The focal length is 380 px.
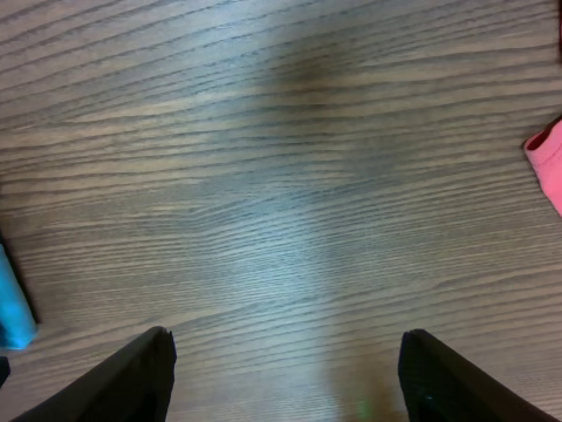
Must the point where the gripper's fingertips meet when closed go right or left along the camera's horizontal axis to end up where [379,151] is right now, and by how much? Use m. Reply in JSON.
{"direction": "right", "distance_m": 0.061}

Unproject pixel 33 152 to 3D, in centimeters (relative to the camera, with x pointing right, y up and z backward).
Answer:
(-15.9, 3.7, -24.4)

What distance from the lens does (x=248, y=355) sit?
327mm

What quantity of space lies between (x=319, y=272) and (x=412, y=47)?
0.16 metres

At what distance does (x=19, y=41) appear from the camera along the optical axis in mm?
213

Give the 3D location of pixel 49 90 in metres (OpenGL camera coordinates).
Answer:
(-0.137, 0.071, -0.225)

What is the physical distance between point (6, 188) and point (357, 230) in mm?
241

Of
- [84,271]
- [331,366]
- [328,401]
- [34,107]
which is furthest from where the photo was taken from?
[328,401]

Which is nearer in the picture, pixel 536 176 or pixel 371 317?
pixel 536 176

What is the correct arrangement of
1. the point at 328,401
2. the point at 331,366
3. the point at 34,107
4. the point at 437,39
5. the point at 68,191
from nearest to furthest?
the point at 437,39 < the point at 34,107 < the point at 68,191 < the point at 331,366 < the point at 328,401

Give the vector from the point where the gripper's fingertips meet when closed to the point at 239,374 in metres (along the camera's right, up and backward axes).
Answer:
(-0.038, -0.111, -0.244)

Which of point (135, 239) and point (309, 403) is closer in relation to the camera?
point (135, 239)

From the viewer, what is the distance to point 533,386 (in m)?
0.34

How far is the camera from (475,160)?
0.24 metres

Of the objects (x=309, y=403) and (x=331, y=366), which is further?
(x=309, y=403)

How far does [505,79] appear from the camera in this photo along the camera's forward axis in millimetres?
214

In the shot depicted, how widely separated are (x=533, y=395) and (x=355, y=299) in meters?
0.21

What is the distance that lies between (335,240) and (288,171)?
6.2 cm

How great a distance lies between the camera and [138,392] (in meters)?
0.07

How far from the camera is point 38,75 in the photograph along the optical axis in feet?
0.72

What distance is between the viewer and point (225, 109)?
0.23 meters

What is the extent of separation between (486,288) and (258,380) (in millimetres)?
208

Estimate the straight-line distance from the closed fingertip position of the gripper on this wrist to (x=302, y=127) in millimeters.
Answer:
161

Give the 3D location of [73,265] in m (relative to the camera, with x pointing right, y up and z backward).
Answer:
(-0.156, -0.041, -0.287)

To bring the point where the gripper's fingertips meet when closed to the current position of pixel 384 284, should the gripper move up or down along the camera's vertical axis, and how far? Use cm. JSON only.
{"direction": "down", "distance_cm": 2.1}

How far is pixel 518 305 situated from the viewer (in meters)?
0.29

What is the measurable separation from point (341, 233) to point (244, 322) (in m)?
0.11
